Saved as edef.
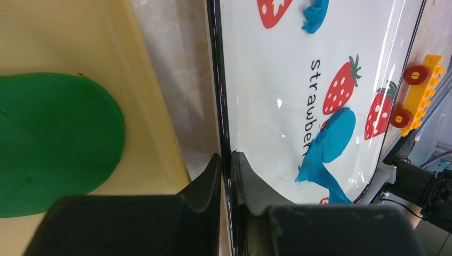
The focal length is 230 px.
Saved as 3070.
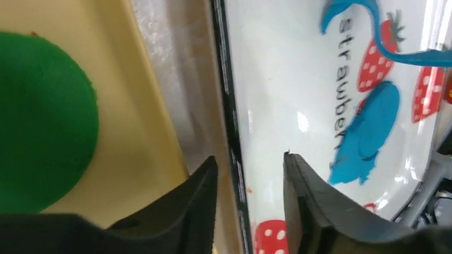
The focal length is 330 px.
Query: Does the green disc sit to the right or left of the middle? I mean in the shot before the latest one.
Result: left
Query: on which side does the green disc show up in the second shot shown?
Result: left
